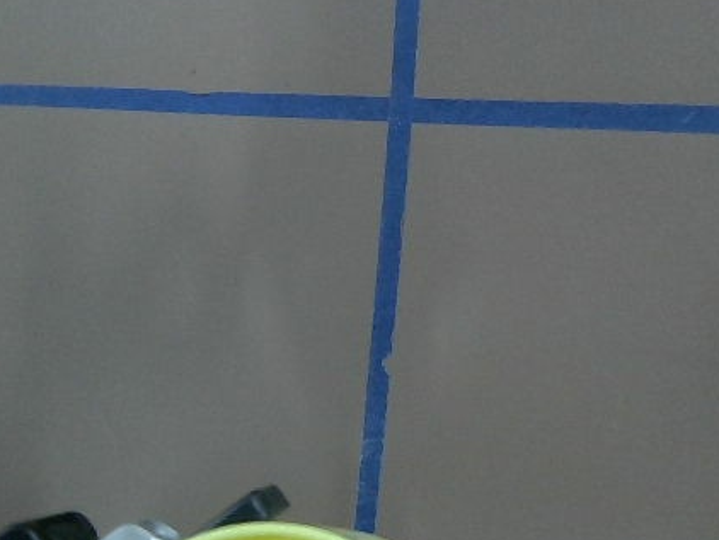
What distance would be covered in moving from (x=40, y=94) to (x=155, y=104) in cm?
6.5

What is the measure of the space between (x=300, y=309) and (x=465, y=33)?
5.22 inches

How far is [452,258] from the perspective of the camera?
31.4 cm

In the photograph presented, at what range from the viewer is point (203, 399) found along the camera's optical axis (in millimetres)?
358

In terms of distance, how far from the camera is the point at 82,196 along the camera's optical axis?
0.377 meters

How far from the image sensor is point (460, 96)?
1.018ft

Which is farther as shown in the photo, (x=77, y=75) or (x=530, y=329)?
(x=77, y=75)

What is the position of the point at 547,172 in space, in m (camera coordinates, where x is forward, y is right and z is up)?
(0.299, 0.072, 0.037)

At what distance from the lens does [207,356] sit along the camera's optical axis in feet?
1.170

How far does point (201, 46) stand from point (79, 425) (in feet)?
0.614

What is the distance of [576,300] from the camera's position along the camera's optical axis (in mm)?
297

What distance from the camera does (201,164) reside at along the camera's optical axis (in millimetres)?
354

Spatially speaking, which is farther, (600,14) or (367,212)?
(367,212)

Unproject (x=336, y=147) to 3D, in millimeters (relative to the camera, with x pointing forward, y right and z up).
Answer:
(330, -9, 51)

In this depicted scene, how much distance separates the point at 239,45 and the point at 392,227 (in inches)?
4.16

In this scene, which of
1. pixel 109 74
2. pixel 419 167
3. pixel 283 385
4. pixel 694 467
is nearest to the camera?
pixel 694 467

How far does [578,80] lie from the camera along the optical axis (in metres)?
0.294

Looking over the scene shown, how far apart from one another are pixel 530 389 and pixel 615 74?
124 millimetres

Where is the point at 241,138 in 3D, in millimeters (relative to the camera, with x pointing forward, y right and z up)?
(346, -51, 57)

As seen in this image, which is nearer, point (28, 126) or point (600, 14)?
point (600, 14)

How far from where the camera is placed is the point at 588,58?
0.957ft

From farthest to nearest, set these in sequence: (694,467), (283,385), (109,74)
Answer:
(109,74), (283,385), (694,467)

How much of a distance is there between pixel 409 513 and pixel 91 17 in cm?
26.6
